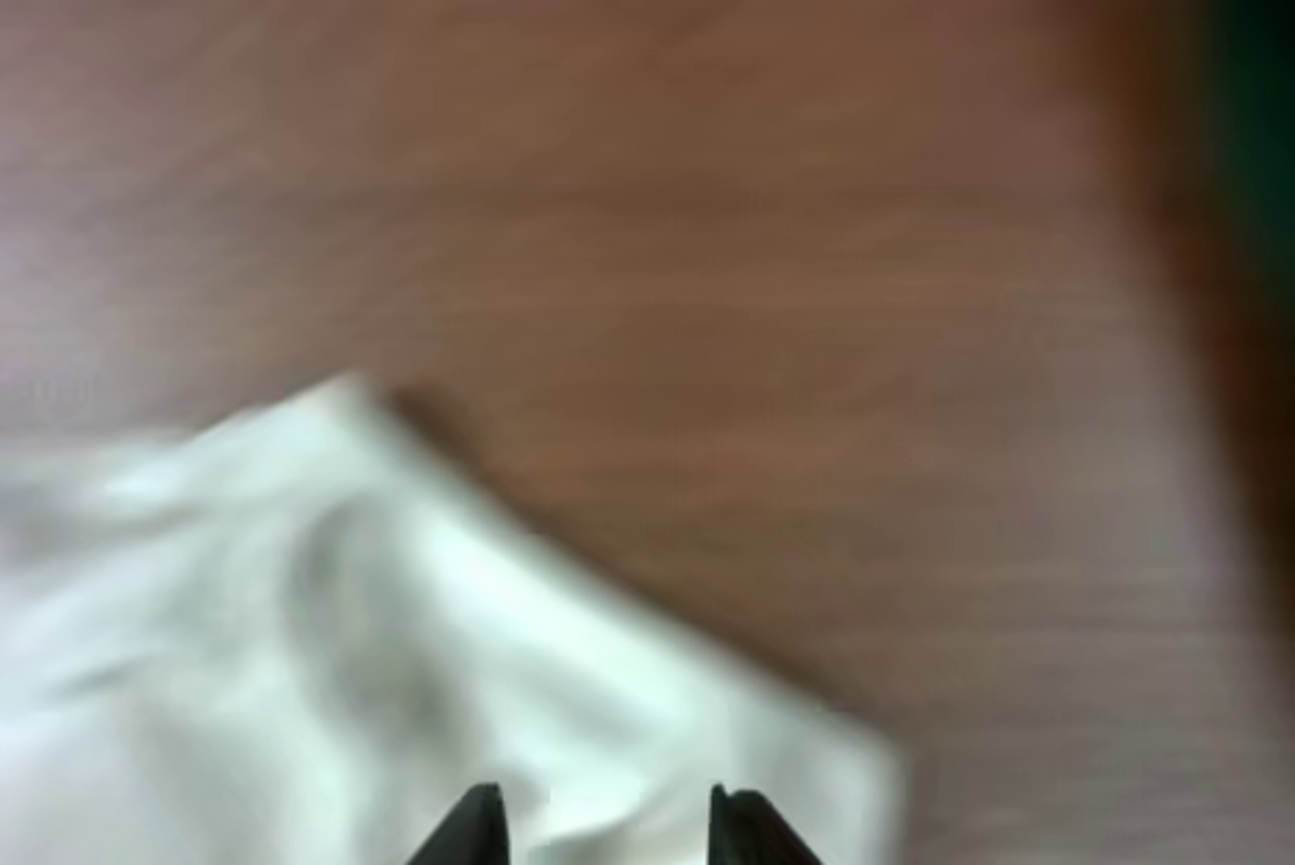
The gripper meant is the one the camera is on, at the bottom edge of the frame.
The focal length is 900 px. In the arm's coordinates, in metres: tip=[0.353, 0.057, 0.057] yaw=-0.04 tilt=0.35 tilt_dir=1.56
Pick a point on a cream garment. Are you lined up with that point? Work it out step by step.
Cream garment: pixel (154, 666)
Going straight down, the gripper lands at: (634, 663)
Error right in the image ≈ -0.089 m
Error up in the image ≈ -0.003 m
Image right, in the arm's axes = (cos(yaw), sin(yaw)) = (cos(-0.04), sin(-0.04)) = (0.999, -0.040)
Image up, in the arm's axes = (-sin(yaw), cos(yaw)) = (0.040, 0.999)
Move = error right × image right + error up × image up = -0.089 × (0.999, -0.040) + (-0.003) × (0.040, 0.999) = (-0.089, 0.001) m
Target = tip + move = (0.353, 0.057) + (-0.089, 0.001) = (0.264, 0.058) m
Distance to move = √((-0.089)² + 0.001²) = 0.089 m
Lined up (within 0.02 m)? 0.089 ≥ 0.02, so no
